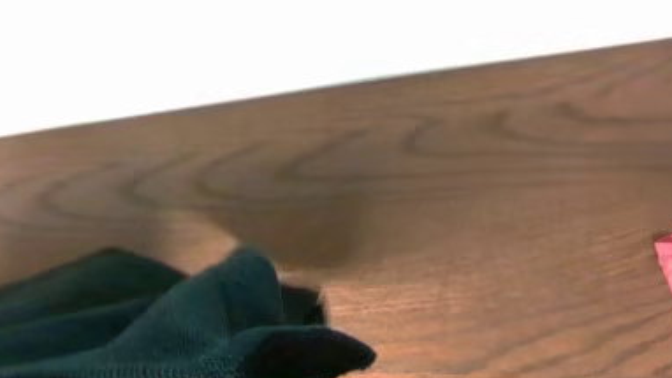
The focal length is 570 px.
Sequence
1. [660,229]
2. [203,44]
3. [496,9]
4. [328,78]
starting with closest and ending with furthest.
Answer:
[660,229], [496,9], [203,44], [328,78]

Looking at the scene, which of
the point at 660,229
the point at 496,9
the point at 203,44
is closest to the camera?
the point at 660,229

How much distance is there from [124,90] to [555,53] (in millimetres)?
494

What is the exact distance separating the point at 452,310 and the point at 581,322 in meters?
0.117

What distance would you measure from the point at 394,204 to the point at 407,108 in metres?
0.118

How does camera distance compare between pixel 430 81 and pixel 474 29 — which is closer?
pixel 474 29

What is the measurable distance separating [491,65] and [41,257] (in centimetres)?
56.3

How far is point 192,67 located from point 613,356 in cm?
51.8

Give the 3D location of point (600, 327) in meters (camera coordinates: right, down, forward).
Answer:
(0.241, 0.126, 0.502)

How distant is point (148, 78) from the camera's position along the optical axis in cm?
66.6

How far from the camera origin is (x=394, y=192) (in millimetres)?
605

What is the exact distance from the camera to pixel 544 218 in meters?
0.557

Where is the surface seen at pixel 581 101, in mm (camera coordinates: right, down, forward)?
(260, -92, 602)

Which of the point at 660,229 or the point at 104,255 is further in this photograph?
the point at 104,255

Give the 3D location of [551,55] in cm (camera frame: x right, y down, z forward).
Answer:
(23.9, -14.7, 63.5)

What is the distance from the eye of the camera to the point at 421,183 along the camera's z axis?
60.3 centimetres

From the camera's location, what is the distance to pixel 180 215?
0.653 m

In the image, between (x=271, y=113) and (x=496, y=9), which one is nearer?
(x=496, y=9)

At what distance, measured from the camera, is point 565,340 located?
504 mm

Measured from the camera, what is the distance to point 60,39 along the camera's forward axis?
0.605 m

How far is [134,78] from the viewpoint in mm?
666

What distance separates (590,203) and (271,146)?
0.348 meters

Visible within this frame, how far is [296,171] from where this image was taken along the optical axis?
0.643 meters
